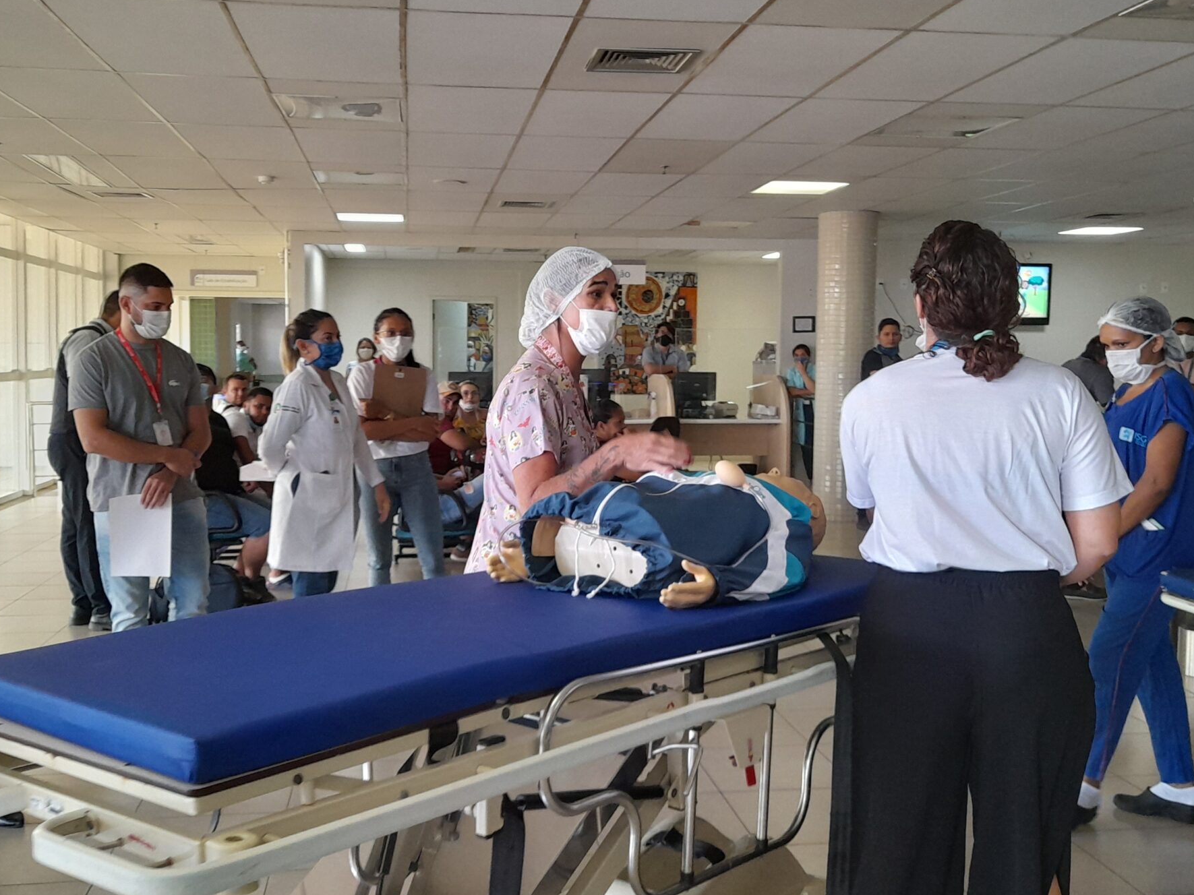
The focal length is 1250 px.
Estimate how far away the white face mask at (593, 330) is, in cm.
287.0
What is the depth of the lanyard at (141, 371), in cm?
432.0
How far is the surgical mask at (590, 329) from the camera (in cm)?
287.0
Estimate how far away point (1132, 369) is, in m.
3.560
